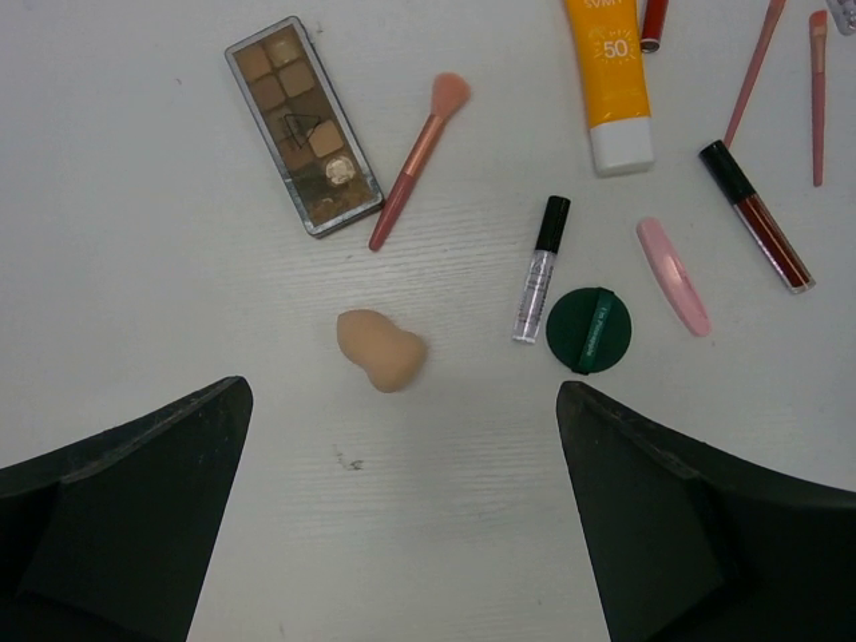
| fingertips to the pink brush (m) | 0.20 |
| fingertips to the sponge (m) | 0.15 |
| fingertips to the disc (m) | 0.19 |
